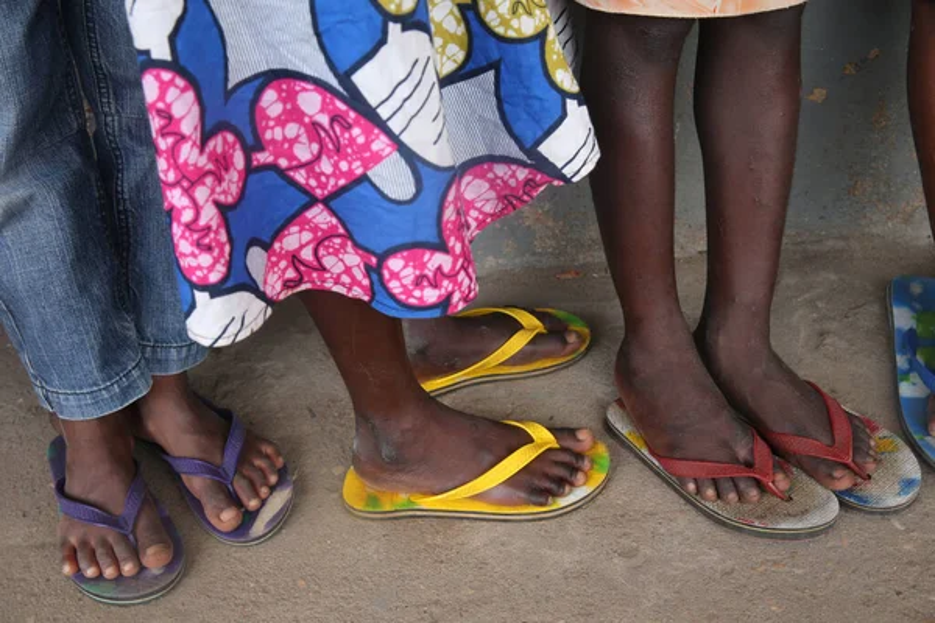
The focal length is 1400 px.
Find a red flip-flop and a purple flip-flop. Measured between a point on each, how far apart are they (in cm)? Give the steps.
Red flip-flop: pixel (739, 516), depth ≈ 120.0 cm
Purple flip-flop: pixel (123, 527), depth ≈ 122.2 cm
Offset in the image plane ≈ 53.3 cm
Depth offset = 122.2 - 120.0 = 2.2 cm
Straight-line distance = √(offset in the image plane² + depth offset²) = √(53.3² + 2.2²) = 53.3 cm
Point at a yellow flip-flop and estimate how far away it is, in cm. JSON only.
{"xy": [477, 486], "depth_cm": 123.5}
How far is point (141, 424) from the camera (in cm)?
129.7
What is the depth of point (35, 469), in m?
1.333
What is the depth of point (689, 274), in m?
1.522
